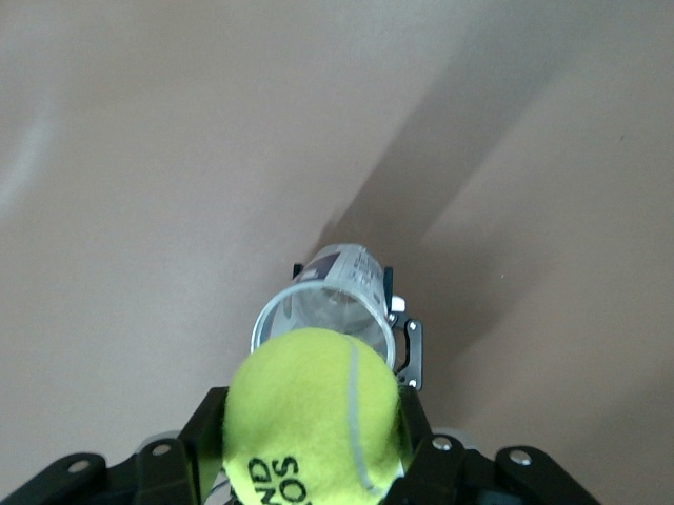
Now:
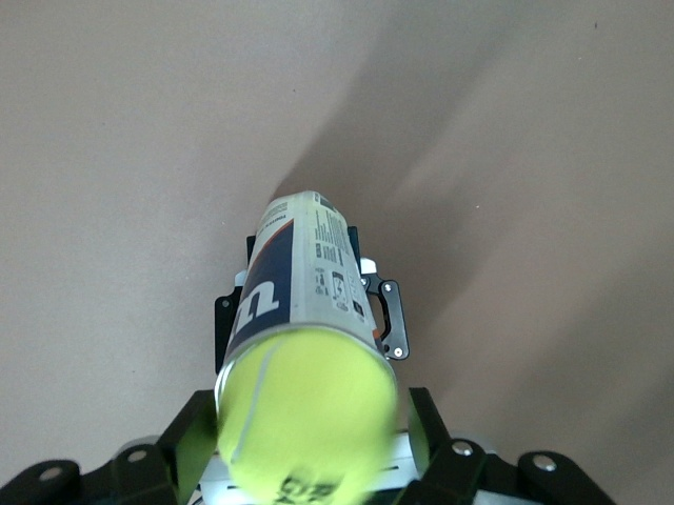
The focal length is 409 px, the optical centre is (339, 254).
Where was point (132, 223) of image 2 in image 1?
[209, 251]
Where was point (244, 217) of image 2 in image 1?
[300, 255]
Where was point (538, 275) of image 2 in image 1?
[556, 331]
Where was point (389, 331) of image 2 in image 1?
[407, 364]
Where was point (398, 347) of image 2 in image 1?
[413, 379]
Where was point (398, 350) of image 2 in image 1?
[413, 382]
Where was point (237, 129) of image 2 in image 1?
[302, 185]
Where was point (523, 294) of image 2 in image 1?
[541, 347]
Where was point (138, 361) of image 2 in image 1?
[197, 364]
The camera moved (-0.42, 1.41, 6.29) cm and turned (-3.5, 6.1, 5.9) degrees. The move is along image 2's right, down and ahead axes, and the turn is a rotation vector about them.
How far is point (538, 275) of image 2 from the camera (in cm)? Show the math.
Match in image 1: (556, 331)
Lens distortion: small
Corrected for the turn = (556, 331) rotated by (3.5, -6.1, -5.9) degrees = (507, 283)
Disparity in x = 507 - 538 = -31 px
Pixels from centre = 507 - 339 = 168 px
Depth = (focal length × move right - pixels from centre × move ahead) / disparity = (409 × (-0.42) - 168 × 6.29) / (-31) = (-171.78 - 1056.72) / (-31) = -1228.5 / (-31) = 39.6 cm
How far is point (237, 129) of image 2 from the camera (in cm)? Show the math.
Match in image 1: (302, 185)
Lens distortion: small
Corrected for the turn = (302, 185) rotated by (3.5, -6.1, -5.9) degrees = (248, 164)
Disparity in y = 164 - 129 = 35 px
Pixels from centre = 164 - 254 = -90 px
Depth = (focal length × move down - pixels from centre × move ahead) / disparity = (409 × 1.41 - (-90) × 6.29) / 35 = (576.69 - (-566.1)) / 35 = 1142.79 / 35 = 32.7 cm
